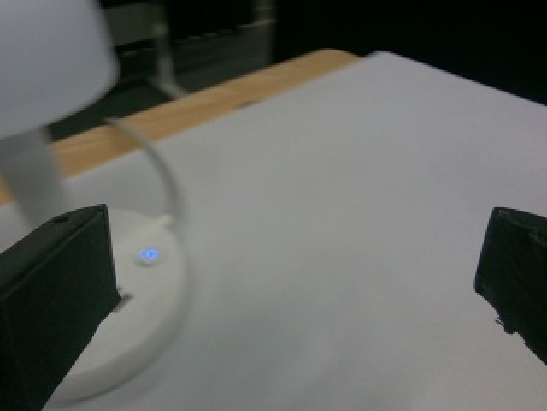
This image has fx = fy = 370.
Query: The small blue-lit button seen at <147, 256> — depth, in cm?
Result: Around 21.8 cm
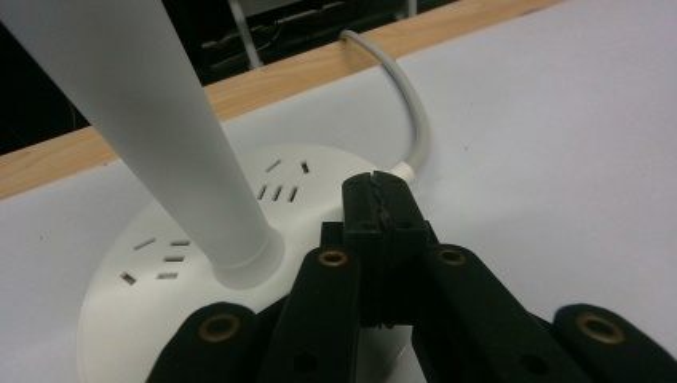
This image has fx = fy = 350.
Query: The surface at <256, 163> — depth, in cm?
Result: Around 14.7 cm
